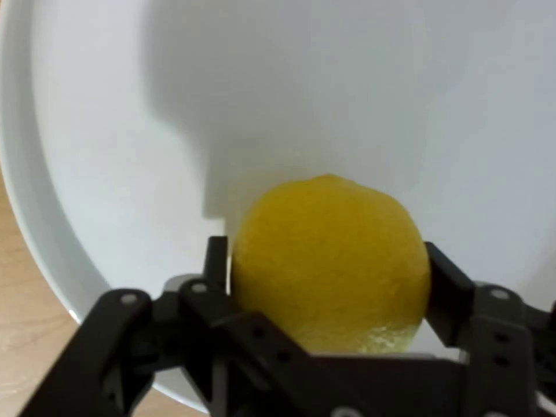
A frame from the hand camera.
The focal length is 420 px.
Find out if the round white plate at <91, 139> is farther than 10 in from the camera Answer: nope
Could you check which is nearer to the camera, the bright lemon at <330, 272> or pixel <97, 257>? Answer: bright lemon at <330, 272>
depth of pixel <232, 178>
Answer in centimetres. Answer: 17.6
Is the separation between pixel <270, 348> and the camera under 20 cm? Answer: yep
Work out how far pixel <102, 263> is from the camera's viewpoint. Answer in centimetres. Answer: 16.6
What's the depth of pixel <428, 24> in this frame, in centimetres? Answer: 18.2
